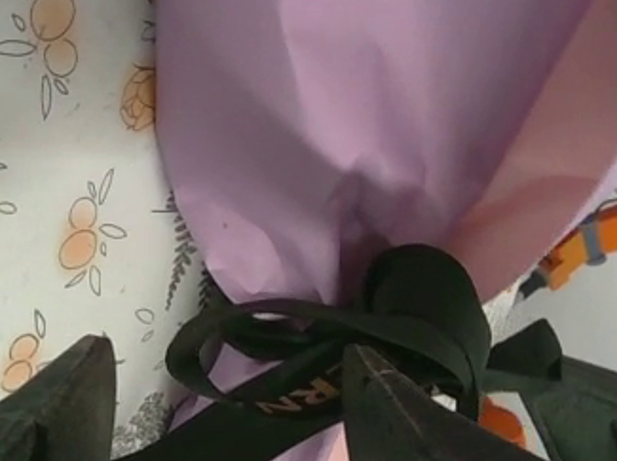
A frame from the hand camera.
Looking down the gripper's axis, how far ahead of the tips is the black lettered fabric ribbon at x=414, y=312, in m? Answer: 0.028 meters
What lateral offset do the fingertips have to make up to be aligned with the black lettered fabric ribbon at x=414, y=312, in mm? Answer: Right by 47 millimeters
